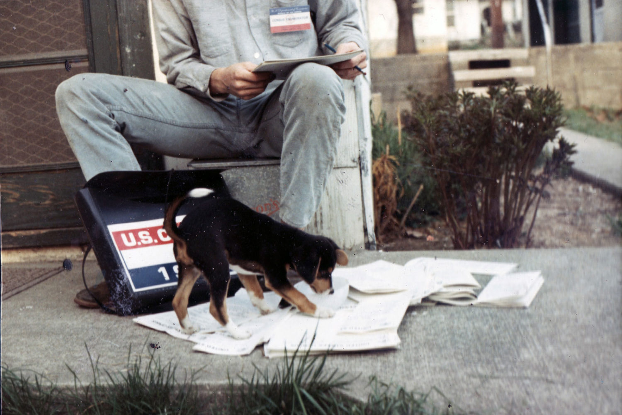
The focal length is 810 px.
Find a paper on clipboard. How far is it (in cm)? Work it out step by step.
Pixel: (293, 63)
Opposite edges: (252, 70), (362, 52)
Size in the image = sqrt((362 - 252)**2 + (70 - 52)**2) = 111 px
True size ~ 25.4 cm
Distance from the camera = focal length * true size / size in the image = 810 * 25.4 / 111 = 185.4 cm
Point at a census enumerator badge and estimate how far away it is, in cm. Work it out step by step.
Pixel: (290, 18)
Opposite edges: (270, 22), (310, 16)
Size in the image = sqrt((310 - 270)**2 + (22 - 16)**2) = 40 px
True size ~ 10.0 cm
Distance from the camera = focal length * true size / size in the image = 810 * 10.0 / 40 = 202.5 cm
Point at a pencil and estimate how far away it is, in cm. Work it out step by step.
Pixel: (335, 52)
Opposite edges: (324, 43), (366, 74)
Size in the image = sqrt((366 - 324)**2 + (74 - 43)**2) = 52 px
True size ~ 12.9 cm
Distance from the camera = focal length * true size / size in the image = 810 * 12.9 / 52 = 200.9 cm
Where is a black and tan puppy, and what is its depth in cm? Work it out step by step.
Pixel: (247, 252)
Opposite edges: (164, 228), (331, 277)
Size in the image = sqrt((331 - 164)**2 + (277 - 228)**2) = 174 px
True size ~ 39.5 cm
Distance from the camera = focal length * true size / size in the image = 810 * 39.5 / 174 = 183.9 cm
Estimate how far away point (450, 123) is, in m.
2.599
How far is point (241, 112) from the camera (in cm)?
208.6
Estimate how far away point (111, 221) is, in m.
2.021
